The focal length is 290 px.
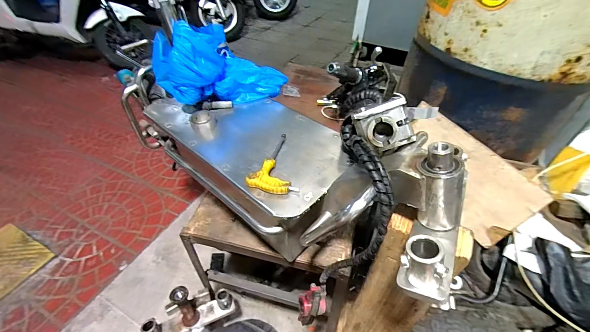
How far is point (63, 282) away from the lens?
2.985ft

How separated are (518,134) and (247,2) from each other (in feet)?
7.958

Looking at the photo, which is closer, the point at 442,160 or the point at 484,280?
the point at 442,160

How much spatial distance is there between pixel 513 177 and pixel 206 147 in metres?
0.828

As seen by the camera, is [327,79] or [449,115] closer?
[449,115]

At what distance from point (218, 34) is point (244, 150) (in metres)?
0.266

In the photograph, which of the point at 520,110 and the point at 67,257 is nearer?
the point at 520,110

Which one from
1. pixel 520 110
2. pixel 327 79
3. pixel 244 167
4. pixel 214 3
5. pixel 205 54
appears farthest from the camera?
pixel 214 3

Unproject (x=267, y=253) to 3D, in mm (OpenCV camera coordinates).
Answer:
(-54, 174, 577)

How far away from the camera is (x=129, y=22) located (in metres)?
1.930

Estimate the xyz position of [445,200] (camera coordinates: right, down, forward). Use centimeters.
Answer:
(16.9, 3.9, 32.6)

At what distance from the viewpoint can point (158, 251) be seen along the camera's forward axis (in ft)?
3.231

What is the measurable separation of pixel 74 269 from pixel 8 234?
27.8cm

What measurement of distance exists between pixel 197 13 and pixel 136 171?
1.417 metres

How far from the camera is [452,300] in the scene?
0.670 meters

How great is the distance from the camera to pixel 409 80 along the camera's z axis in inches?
41.00

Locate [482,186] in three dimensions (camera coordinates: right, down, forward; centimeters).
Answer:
(57.1, 6.4, 88.8)

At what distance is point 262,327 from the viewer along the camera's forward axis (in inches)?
15.74

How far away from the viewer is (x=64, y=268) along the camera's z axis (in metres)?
0.940

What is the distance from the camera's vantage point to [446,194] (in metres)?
0.321

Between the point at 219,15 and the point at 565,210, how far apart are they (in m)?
2.229

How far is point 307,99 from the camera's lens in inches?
38.52

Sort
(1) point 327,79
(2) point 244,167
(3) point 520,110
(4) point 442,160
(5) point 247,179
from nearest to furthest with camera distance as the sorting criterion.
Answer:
(4) point 442,160 < (5) point 247,179 < (2) point 244,167 < (3) point 520,110 < (1) point 327,79
